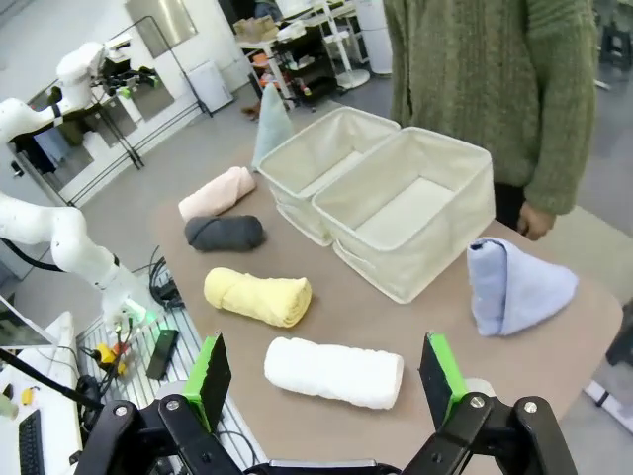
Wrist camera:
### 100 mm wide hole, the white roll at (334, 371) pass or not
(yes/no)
yes

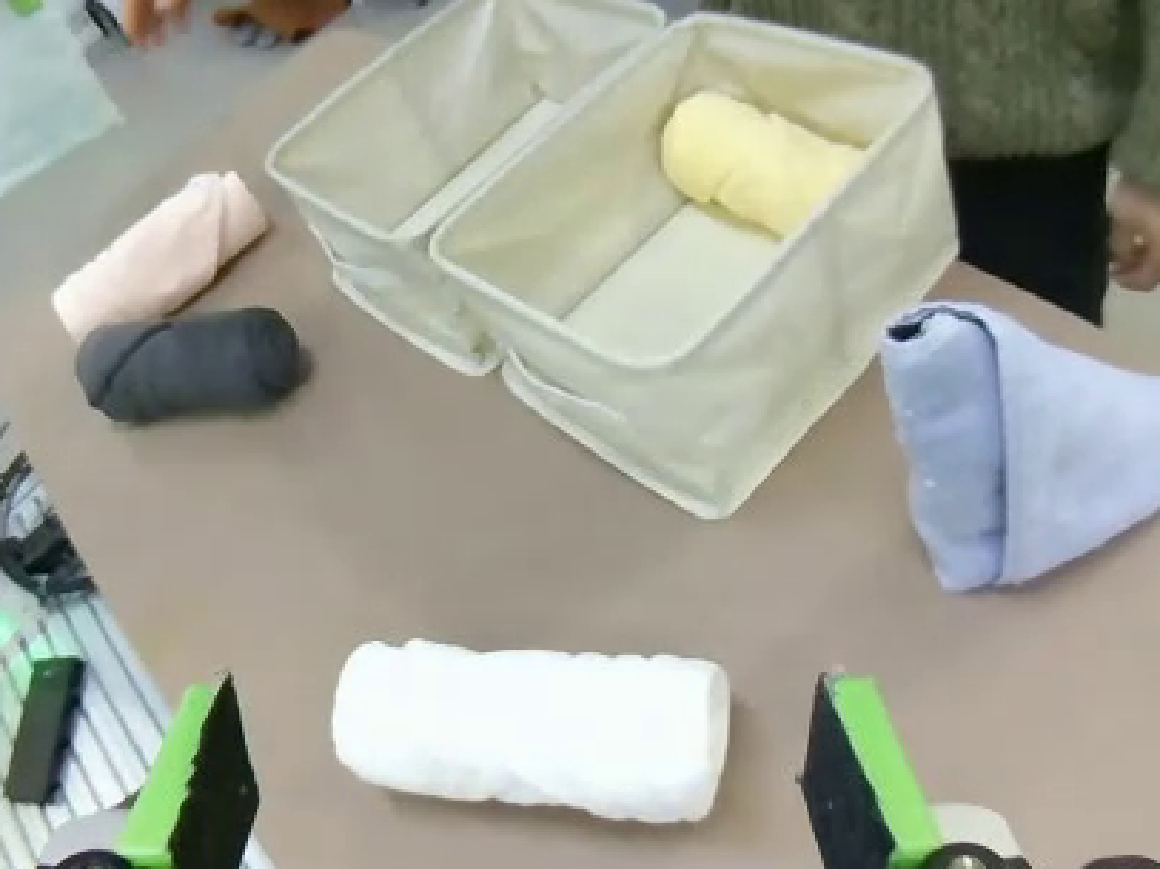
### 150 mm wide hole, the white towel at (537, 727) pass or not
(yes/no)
yes

